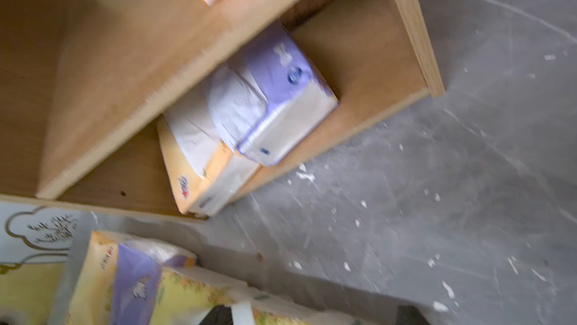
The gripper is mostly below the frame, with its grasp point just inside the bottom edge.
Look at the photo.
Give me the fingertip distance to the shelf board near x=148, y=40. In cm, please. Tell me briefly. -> Looks like 20.9 cm.
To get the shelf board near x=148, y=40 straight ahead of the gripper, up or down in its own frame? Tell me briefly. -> Move up.
